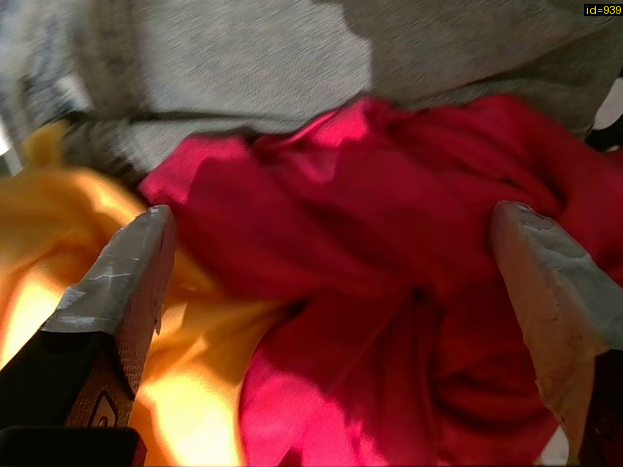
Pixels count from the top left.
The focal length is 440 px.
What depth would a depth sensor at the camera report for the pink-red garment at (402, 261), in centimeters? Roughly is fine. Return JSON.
{"result_cm": 14}
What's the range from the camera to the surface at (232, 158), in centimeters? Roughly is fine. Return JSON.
{"result_cm": 15}
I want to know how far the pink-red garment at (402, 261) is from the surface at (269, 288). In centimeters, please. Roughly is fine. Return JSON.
{"result_cm": 4}
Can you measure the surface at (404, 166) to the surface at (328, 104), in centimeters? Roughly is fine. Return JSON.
{"result_cm": 4}
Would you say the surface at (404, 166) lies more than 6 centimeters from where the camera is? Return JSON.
{"result": true}
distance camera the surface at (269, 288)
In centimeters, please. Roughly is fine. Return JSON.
{"result_cm": 14}
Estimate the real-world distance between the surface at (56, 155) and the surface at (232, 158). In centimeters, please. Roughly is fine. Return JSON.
{"result_cm": 7}
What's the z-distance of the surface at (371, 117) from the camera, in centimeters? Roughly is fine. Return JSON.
{"result_cm": 15}
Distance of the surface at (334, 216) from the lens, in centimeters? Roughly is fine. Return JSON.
{"result_cm": 15}
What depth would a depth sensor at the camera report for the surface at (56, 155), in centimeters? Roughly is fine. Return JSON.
{"result_cm": 16}
